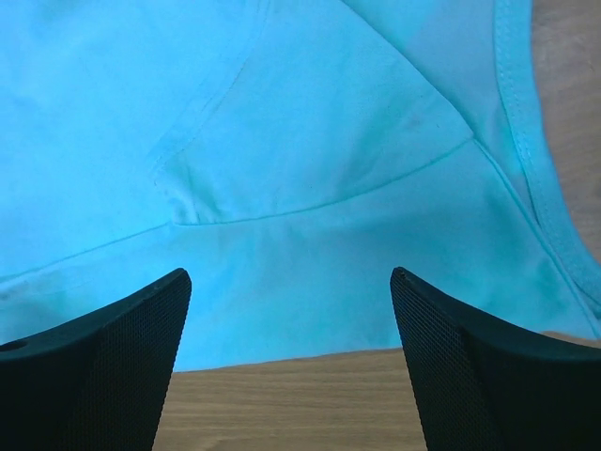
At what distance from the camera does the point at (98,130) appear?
I'd estimate 27 cm.
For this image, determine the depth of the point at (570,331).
Maybe 19 cm.
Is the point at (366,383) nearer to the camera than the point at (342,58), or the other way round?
Going with the point at (342,58).
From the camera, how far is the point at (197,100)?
24 cm from the camera.
